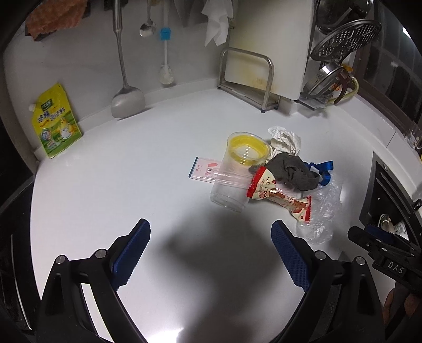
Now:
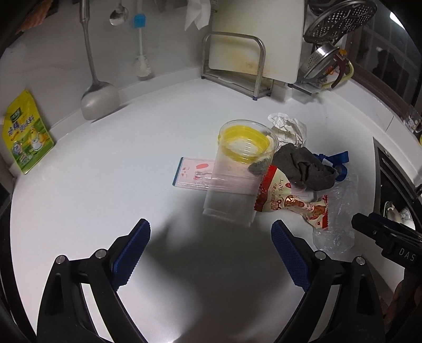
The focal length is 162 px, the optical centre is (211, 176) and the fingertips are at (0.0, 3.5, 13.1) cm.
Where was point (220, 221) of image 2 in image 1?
[222, 206]
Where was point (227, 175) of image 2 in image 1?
[231, 173]
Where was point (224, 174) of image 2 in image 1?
[229, 172]
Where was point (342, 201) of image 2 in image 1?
[324, 202]
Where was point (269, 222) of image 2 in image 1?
[263, 215]
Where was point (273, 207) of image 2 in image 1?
[260, 196]
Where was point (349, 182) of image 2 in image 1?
[332, 187]
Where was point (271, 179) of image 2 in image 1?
[261, 176]
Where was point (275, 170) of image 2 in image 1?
[264, 170]
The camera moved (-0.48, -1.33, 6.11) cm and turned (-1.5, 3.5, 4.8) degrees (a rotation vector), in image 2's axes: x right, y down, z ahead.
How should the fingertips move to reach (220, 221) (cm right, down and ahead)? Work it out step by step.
In image 1: (222, 206)
Lens distortion: small
With the camera's turn undone = (222, 206) rotated by (1.5, -3.5, -4.8) degrees = (214, 201)
Parallax in y = 201 − 221 = -20 px
Pixels from centre = 201 − 176 = 25 px
Depth = (focal length × move down − pixels from centre × move ahead) ÷ parallax = (162 × (-1.33) − 25 × 6.11) ÷ (-20) = (-215.46 − 152.75) ÷ (-20) = -368.21 ÷ (-20) = 18.4 cm
Right of the camera = (x − centre x) × depth ÷ focal length = (220 − 211) × 18.4 ÷ 162 = 1.0 cm
Down from the camera = (y − centre y) × depth ÷ focal length = (221 − 176) × 18.4 ÷ 162 = 5.1 cm
From the fingertips = (right, down, depth) − fingertips = (1.0, 5.1, 18.4) − (0.0, 3.5, 13.1) = (1.0, 1.6, 5.3) cm
Between the fingers? no
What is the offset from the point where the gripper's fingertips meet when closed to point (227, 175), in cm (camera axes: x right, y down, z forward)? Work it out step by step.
In image 1: (231, 173)
Lens distortion: small
With the camera's turn undone = (231, 173) rotated by (1.5, -3.5, -4.8) degrees = (221, 168)
Parallax in y = 168 − 175 = -7 px, too small to triangulate
Estimated depth ≈ 21.4 cm
Right of the camera = (x − centre x) × depth ÷ focal length = (227 − 211) × 21.4 ÷ 162 = 2.1 cm
Down from the camera = (y − centre y) × depth ÷ focal length = (175 − 176) × 21.4 ÷ 162 = -0.1 cm
From the fingertips = (right, down, depth) − fingertips = (2.1, -0.1, 21.4) − (0.0, 3.5, 13.1) = (2.1, -3.6, 8.3) cm
Between the fingers? no
